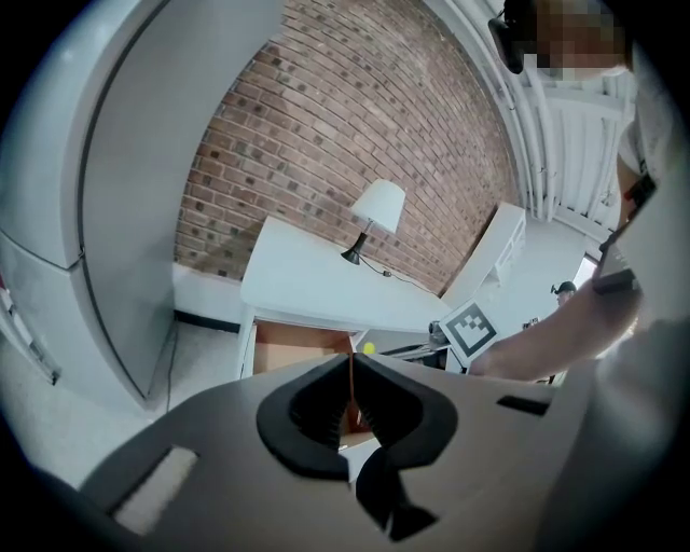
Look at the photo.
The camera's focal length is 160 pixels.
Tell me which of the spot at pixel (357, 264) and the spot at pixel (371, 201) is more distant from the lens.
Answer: The spot at pixel (357, 264).
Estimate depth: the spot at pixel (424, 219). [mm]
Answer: About 1066 mm.
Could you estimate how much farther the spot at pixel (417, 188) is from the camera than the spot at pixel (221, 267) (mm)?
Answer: About 197 mm.
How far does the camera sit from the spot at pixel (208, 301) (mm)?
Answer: About 723 mm.
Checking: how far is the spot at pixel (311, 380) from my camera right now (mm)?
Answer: About 67 mm.
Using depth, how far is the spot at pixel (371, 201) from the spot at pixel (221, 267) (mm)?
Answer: About 802 mm.
